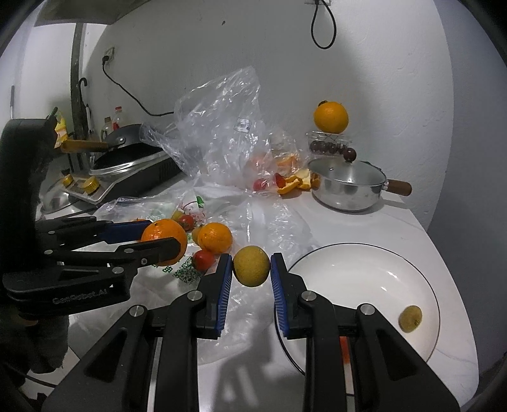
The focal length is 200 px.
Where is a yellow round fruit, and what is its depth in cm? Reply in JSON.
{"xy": [251, 266], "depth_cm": 10.9}
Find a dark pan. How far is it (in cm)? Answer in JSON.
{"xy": [130, 158], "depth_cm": 42.7}
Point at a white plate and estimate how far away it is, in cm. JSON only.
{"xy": [364, 263], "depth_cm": 20.0}
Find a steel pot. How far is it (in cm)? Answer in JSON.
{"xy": [347, 187], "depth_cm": 30.5}
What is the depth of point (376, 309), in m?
0.06
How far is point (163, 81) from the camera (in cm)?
61.2
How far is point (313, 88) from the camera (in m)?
0.51
